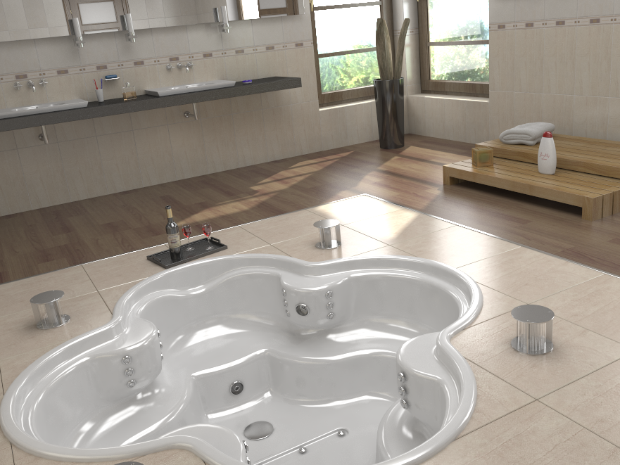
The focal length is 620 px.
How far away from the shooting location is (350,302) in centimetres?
328

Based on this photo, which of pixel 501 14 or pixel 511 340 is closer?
pixel 511 340

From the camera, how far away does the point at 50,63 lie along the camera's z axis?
4.89m

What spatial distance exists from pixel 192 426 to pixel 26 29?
12.4 feet

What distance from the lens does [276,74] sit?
19.1 ft

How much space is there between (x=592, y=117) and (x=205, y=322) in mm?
3252

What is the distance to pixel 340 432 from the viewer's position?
2956mm

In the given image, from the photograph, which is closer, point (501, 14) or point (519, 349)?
point (519, 349)

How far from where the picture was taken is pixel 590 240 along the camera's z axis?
10.7ft

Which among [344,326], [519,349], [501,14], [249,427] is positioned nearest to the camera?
[519,349]

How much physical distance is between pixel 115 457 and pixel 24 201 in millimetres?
3668

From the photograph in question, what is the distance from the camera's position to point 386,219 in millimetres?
3919

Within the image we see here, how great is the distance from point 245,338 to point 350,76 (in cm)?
377

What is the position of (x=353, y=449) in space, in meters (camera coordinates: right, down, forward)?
(0.20, 0.99, 2.84)

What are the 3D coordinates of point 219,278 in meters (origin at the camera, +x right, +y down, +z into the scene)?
(-0.51, 0.26, 3.51)

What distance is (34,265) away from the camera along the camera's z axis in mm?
3746

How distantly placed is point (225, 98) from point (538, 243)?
288cm

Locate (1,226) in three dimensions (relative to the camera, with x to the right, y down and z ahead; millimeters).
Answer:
(-2304, -47, 4687)

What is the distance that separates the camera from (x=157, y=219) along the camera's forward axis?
4.45 m

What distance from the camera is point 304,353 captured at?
322 centimetres

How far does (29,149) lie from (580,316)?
4.24 metres

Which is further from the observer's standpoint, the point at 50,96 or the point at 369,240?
the point at 50,96

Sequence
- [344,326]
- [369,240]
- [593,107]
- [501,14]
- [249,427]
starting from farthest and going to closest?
[501,14] > [593,107] > [369,240] > [344,326] > [249,427]
